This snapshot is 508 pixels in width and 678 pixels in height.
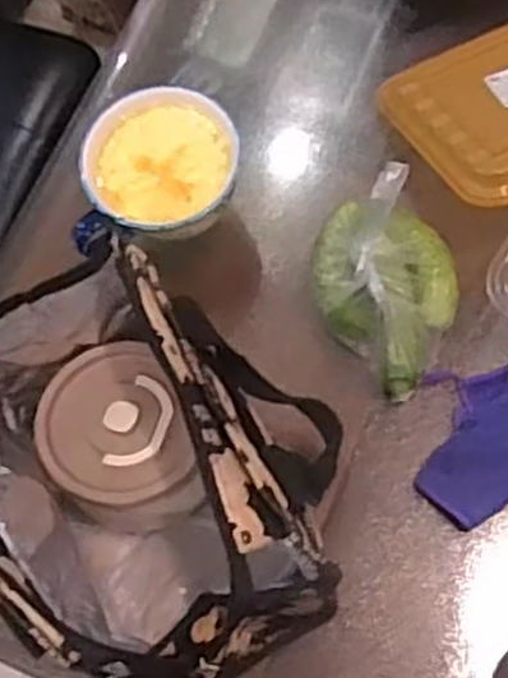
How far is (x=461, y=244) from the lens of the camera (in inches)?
32.28

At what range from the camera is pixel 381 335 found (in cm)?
69.3

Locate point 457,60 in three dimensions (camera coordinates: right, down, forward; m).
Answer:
(0.180, -0.242, 0.782)

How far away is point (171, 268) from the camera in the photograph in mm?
817

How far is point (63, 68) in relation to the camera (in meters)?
1.27

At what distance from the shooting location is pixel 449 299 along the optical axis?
2.343ft

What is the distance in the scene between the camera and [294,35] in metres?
0.93

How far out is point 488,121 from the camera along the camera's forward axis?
729 mm

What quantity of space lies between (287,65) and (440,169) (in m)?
0.27

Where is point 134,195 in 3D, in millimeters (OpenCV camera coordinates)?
(-92, -111, 726)

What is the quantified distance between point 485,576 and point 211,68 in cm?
56.9

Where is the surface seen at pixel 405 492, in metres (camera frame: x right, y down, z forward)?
(0.125, 0.127, 0.716)

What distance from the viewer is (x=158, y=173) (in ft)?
2.41

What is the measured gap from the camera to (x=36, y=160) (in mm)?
1207
